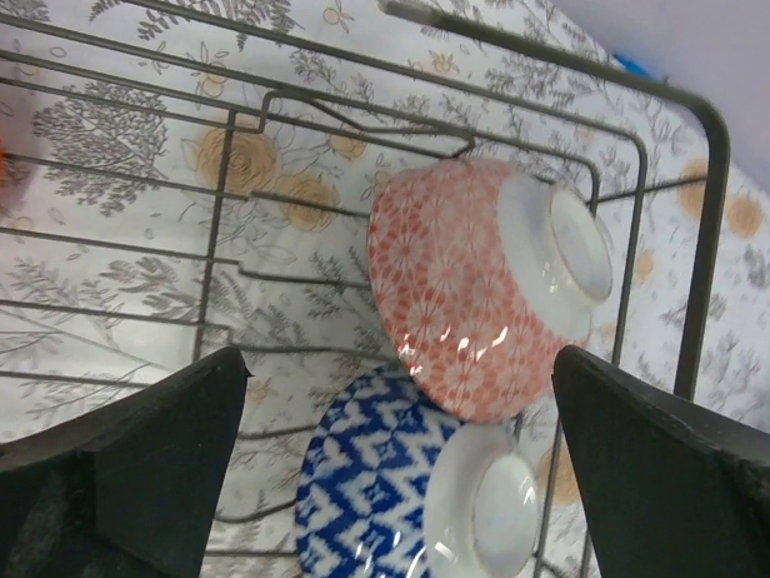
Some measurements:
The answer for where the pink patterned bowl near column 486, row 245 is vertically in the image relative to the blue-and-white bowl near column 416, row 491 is up.
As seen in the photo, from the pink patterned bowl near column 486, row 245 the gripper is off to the left.
